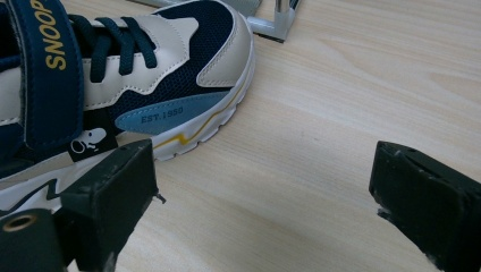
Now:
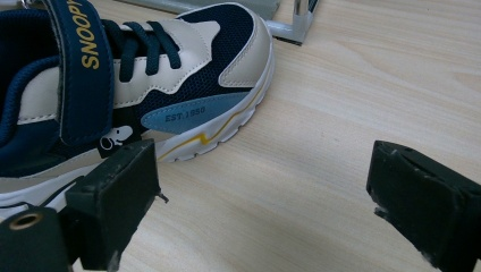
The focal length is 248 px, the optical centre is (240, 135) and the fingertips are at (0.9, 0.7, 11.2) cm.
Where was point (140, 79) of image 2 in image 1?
[112, 80]
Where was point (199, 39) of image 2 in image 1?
[176, 36]
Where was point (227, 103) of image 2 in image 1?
[206, 103]
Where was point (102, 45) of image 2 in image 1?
[70, 44]
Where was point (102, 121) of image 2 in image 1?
[72, 124]
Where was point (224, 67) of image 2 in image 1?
[202, 66]
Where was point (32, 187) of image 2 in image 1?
out of view
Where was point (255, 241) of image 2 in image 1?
[235, 242]
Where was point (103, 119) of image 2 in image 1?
[73, 122]
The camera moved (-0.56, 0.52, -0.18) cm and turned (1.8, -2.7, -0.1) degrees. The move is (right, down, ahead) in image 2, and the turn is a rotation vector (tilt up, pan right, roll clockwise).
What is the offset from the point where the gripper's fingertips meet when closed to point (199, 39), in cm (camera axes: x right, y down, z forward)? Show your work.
In image 1: (176, 36)
Lens distortion: small
Without the rotation = (176, 36) rotated by (-1.8, 2.7, 0.1) degrees = (189, 46)
Shift in x = 189 − 199 = -10 px
Pixels from centre = 189 − 240 = -51 px
Depth = (focal length × move right − pixels from centre × move ahead) / shift = (248 × (-0.56) − (-51) × (-0.18)) / (-10) = (-138.88 − 9.18) / (-10) = -148.06 / (-10) = 14.8 cm
Right of the camera = (x − centre x) × depth / focal length = (199 − 240) × 14.8 / 248 = -2.4 cm
Down from the camera = (y − centre y) × depth / focal length = (39 − 135) × 14.8 / 248 = -5.7 cm
From the fingertips = (right, down, depth) − fingertips = (-2.4, -5.7, 14.8) − (0.9, 0.7, 11.2) = (-3.3, -6.4, 3.6) cm
Between the fingers? no
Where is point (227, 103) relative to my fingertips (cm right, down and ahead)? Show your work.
In image 1: (206, 103)
Lens distortion: small
Without the rotation = (206, 103) rotated by (-1.8, 2.7, 0.1) degrees = (218, 111)
Shift in x = 218 − 227 = -9 px, too small to triangulate
Depth by eye ≈ 16.1 cm
Right of the camera = (x − centre x) × depth / focal length = (227 − 240) × 16.1 / 248 = -0.8 cm
Down from the camera = (y − centre y) × depth / focal length = (103 − 135) × 16.1 / 248 = -2.1 cm
From the fingertips = (right, down, depth) − fingertips = (-0.8, -2.1, 16.1) − (0.9, 0.7, 11.2) = (-1.7, -2.8, 4.9) cm
Between the fingers? no
